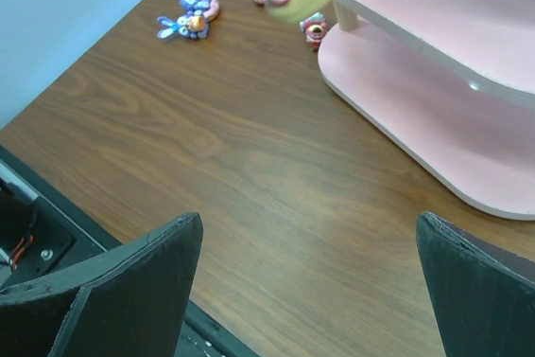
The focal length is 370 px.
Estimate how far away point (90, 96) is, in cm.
66.6
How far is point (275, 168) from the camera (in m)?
0.49
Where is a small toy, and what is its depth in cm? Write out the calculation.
Pixel: (314, 26)
Endpoints: (306, 38), (326, 26)
Apparent span = √((326 − 306)² + (38 − 26)²) = 23 px
Actual span ≈ 3.6 cm
Distance = focal length × actual span / apparent span = 370 × 3.6 / 23 = 57.9 cm
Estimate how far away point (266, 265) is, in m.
0.42
